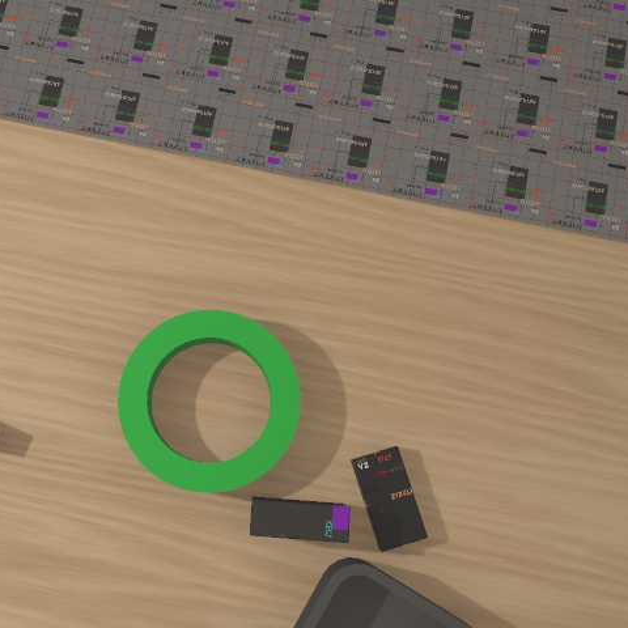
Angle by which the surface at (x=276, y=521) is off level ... 0°
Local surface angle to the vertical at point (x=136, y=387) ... 90°
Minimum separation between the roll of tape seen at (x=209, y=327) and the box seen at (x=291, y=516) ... 0.9 centimetres
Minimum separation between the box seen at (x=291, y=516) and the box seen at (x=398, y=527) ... 1.3 centimetres
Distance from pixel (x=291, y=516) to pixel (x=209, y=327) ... 12.3 centimetres
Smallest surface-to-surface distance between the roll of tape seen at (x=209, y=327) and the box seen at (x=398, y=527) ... 4.0 centimetres
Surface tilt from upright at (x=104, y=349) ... 90°
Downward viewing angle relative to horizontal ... 78°
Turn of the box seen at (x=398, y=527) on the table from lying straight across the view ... 72°
